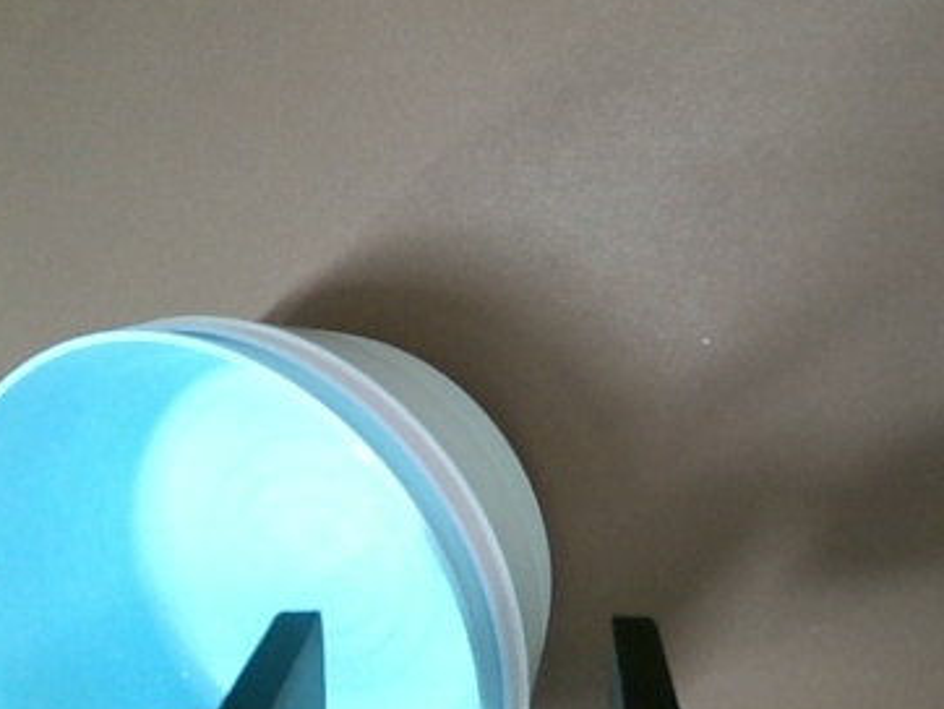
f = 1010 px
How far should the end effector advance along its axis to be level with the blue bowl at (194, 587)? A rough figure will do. ~7 centimetres
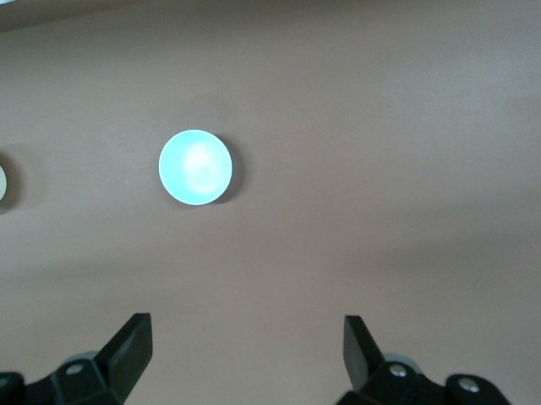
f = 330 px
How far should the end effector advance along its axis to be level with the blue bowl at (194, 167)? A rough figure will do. ~41 centimetres
